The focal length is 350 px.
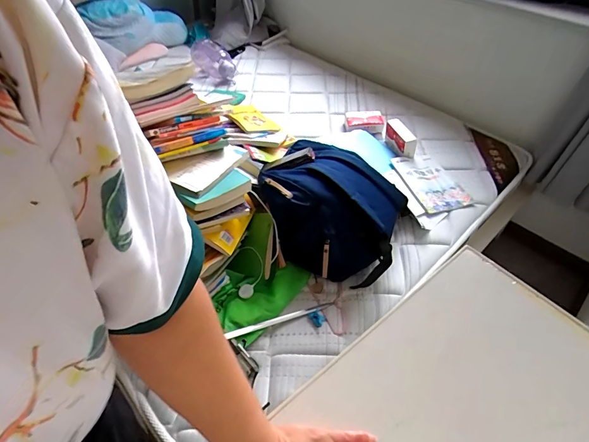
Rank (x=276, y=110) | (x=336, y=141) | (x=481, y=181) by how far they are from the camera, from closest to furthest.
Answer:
(x=481, y=181) → (x=336, y=141) → (x=276, y=110)

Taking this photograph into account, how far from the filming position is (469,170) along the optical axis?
4.192ft

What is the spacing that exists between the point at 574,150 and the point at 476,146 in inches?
12.83

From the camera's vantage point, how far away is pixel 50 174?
0.153 meters

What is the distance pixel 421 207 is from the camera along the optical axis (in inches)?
43.95

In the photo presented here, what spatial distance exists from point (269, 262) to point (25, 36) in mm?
791

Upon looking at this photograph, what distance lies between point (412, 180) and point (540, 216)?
638 millimetres

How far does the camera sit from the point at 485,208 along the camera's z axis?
1187 mm

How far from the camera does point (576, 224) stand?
1.339m

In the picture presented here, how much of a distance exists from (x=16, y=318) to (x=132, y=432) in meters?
0.470

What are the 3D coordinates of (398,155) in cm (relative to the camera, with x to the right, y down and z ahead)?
(37.9, -24.1, 129.1)

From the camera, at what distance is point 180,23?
5.954 feet

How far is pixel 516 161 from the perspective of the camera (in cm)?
131.9

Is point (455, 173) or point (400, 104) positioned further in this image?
point (400, 104)

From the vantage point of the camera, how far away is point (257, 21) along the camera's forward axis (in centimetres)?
190.6

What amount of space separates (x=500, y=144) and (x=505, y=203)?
256 millimetres

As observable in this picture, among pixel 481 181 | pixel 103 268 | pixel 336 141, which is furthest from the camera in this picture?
pixel 336 141

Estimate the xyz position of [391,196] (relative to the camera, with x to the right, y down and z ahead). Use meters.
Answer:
(0.283, -0.073, 1.033)

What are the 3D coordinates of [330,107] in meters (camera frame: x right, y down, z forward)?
(0.162, -0.507, 1.583)

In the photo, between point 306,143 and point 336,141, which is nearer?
point 306,143

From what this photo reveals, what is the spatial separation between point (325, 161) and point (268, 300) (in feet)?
1.350

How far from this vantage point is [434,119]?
152.7cm

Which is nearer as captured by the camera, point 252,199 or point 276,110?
point 252,199
